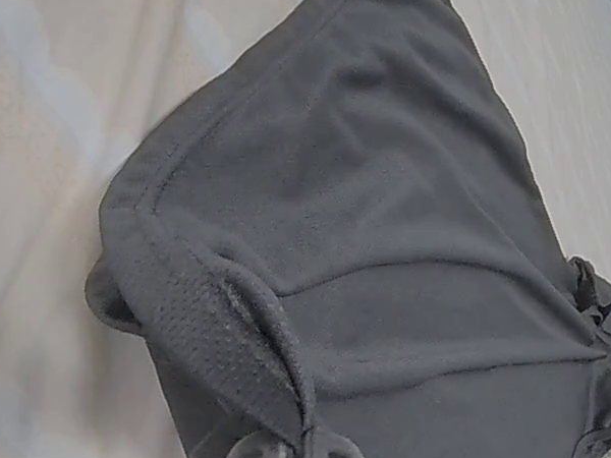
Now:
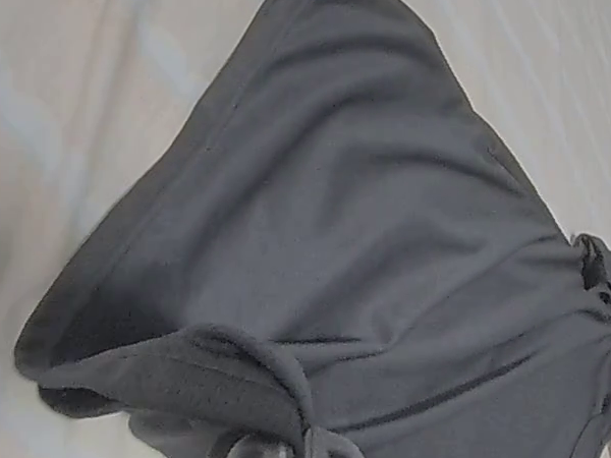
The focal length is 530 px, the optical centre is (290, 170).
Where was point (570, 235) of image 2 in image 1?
[567, 256]
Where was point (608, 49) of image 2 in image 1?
[582, 79]
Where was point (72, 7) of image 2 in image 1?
out of view
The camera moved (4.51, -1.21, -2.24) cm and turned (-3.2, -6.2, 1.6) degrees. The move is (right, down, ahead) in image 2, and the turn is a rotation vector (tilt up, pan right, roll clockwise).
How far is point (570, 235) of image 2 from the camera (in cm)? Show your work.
Match in image 1: (567, 256)
Lens distortion: too large to triangulate
Estimated depth ≈ 49.7 cm
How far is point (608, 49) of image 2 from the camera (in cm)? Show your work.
Match in image 1: (582, 79)
Lens distortion: too large to triangulate
Estimated depth ≈ 68.5 cm
